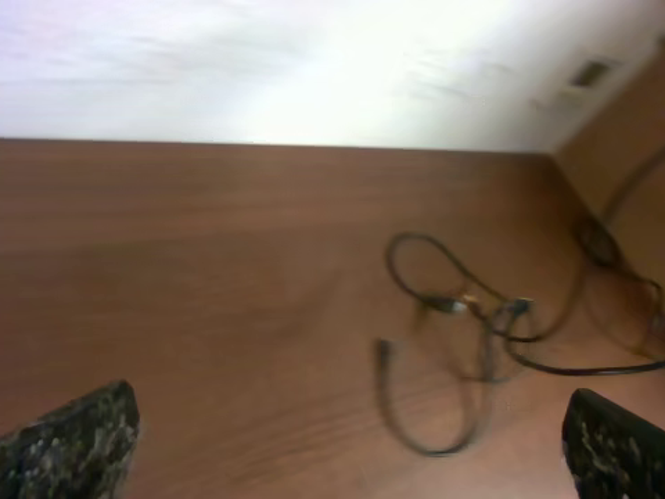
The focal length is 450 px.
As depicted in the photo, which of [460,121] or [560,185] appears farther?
[560,185]

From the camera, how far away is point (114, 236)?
20.08 inches

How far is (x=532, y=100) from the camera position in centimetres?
84.1

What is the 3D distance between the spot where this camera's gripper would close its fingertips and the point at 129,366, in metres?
0.407

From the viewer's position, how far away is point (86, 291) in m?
0.465

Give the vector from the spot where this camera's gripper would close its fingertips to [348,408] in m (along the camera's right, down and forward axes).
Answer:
(0.014, 0.143, 0.407)

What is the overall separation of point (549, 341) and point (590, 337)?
0.110m

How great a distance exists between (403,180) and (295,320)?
1.157 feet

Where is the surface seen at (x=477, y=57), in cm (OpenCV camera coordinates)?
(22.5, -29.8, 68.3)

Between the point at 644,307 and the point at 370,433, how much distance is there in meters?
0.697

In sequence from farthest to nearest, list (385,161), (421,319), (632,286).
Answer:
(632,286) → (385,161) → (421,319)

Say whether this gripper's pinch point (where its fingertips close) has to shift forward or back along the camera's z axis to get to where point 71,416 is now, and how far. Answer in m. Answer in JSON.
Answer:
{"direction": "back", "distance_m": 0.018}

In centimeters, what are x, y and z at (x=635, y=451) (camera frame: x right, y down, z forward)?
(5.0, 3.3, 7.1)

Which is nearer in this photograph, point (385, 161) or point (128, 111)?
point (128, 111)

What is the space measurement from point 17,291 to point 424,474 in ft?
1.492

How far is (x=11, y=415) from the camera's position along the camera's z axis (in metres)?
0.386

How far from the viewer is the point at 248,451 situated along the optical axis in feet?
1.438

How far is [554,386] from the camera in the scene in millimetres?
644

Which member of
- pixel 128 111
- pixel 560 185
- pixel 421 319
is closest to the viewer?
pixel 128 111

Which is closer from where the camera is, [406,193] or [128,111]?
[128,111]

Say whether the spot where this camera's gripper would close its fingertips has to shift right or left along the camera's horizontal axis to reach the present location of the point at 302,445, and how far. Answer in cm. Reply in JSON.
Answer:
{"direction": "left", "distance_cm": 3.5}

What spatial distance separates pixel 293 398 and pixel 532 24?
0.635 metres

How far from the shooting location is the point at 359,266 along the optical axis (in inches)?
24.59

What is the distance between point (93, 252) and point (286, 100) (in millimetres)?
312

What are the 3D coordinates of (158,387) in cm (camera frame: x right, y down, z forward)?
(-16.6, 13.2, 44.1)

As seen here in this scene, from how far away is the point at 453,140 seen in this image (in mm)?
862

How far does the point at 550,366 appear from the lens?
0.662 metres
